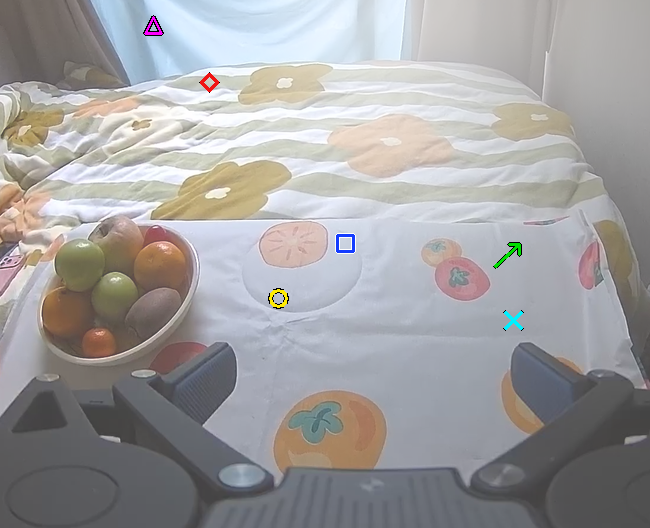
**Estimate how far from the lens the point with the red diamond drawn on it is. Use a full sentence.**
In camera coordinates, the point with the red diamond drawn on it has a depth of 131.3 centimeters.

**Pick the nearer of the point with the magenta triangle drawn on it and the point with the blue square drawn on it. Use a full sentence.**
From the camera's viewpoint, the closer of the point with the magenta triangle drawn on it and the point with the blue square drawn on it is the point with the blue square drawn on it.

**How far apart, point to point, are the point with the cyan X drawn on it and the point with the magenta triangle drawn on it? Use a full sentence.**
Going straight from the point with the cyan X drawn on it to the point with the magenta triangle drawn on it covers 173.6 centimeters.

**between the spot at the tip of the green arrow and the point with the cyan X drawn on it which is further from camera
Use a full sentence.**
Of the spot at the tip of the green arrow and the point with the cyan X drawn on it, the camera is farther from the spot at the tip of the green arrow.

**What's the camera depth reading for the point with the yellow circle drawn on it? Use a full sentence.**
The depth of the point with the yellow circle drawn on it is 45.8 centimeters.

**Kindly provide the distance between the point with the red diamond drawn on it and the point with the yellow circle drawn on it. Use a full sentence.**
The point with the yellow circle drawn on it lies at a distance from the point with the red diamond drawn on it of about 110.7 centimeters.

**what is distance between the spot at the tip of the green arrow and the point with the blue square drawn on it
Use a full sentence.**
Measured in 3D, the distance from the spot at the tip of the green arrow to the point with the blue square drawn on it is 20.6 centimeters.

